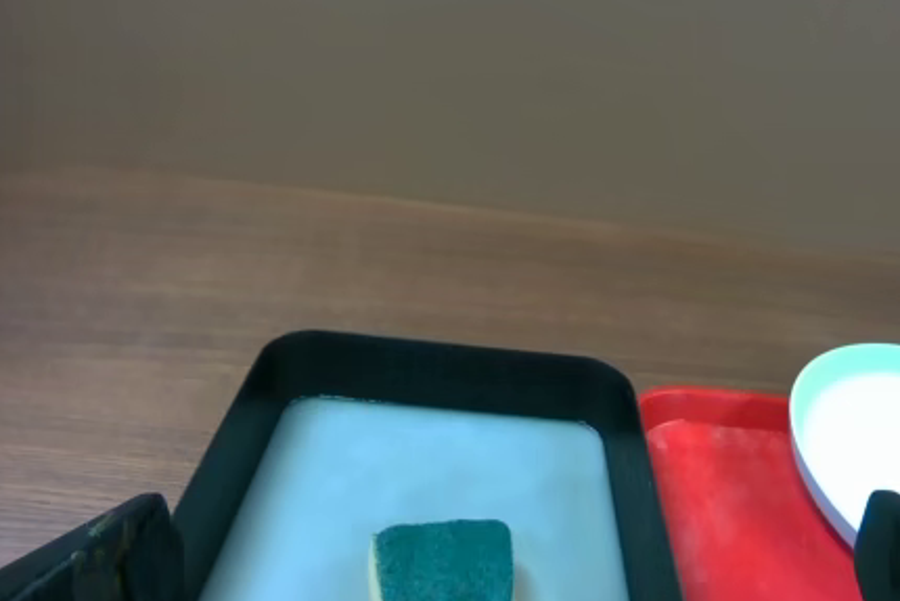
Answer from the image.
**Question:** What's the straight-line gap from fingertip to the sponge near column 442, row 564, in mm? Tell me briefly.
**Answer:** The distance separating the sponge near column 442, row 564 from the fingertips is 173 millimetres.

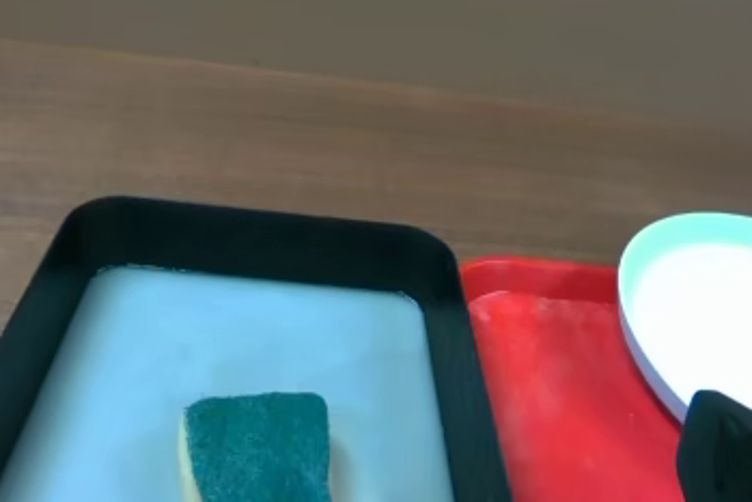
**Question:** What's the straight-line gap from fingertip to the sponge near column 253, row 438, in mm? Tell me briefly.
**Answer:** The distance separating the sponge near column 253, row 438 from the fingertips is 165 millimetres.

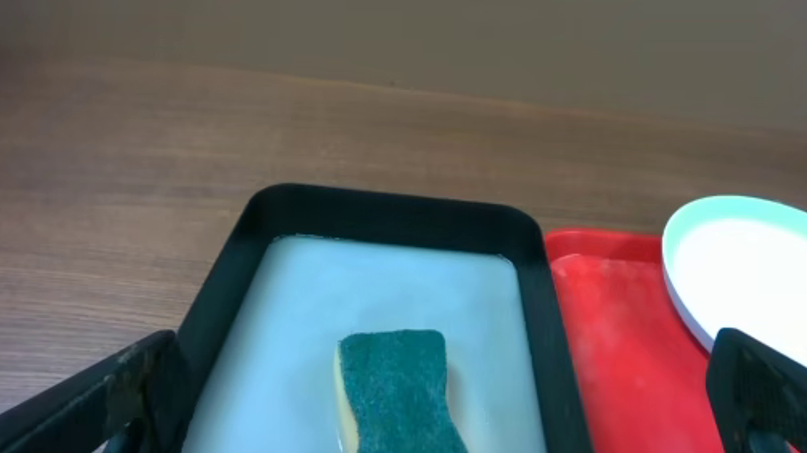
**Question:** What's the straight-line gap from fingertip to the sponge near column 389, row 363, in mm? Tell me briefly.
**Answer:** The distance separating the sponge near column 389, row 363 from the fingertips is 166 millimetres.

